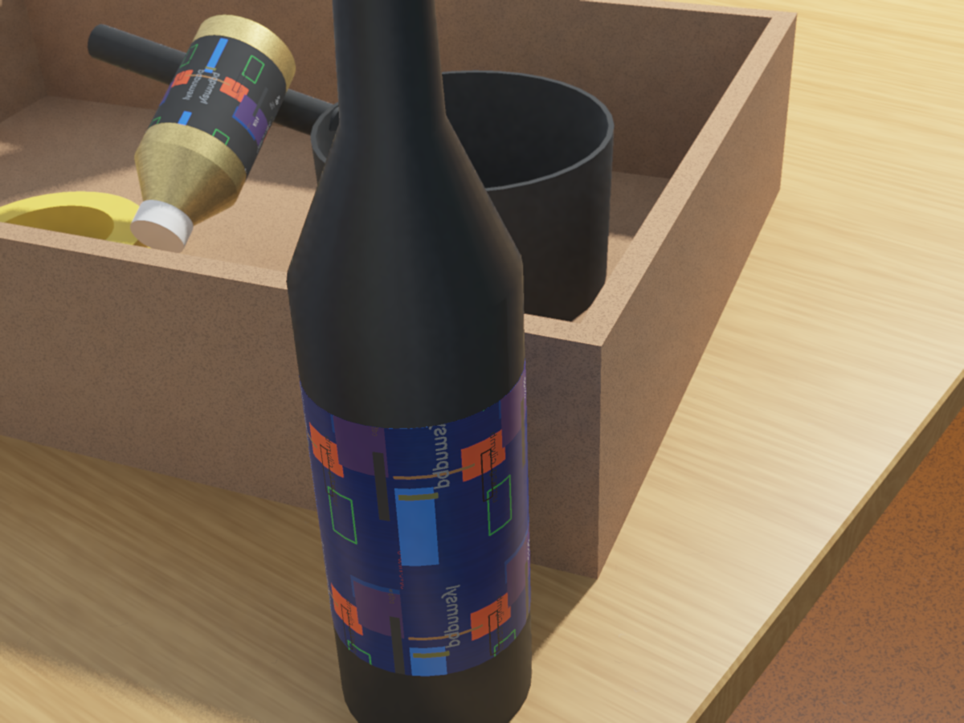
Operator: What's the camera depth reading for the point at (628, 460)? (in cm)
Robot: 58.1
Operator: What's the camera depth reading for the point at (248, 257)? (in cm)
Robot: 81.4
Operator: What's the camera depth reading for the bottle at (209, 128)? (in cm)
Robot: 69.1
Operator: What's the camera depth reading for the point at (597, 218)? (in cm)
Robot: 72.2
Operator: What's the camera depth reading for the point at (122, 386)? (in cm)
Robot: 61.6
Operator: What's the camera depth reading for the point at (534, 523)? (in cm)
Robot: 56.2
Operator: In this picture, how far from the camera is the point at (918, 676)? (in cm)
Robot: 166.8
